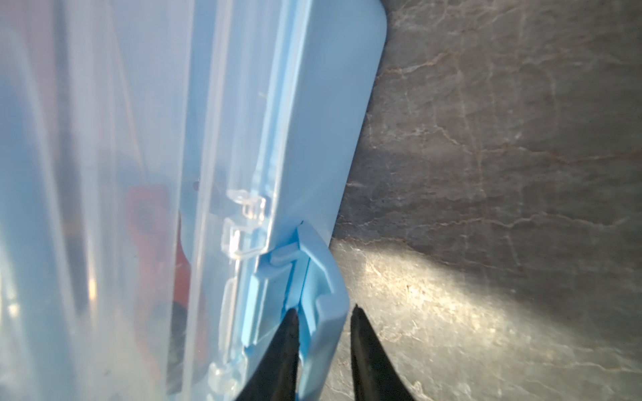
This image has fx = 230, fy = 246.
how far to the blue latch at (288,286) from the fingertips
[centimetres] 2.1 centimetres.
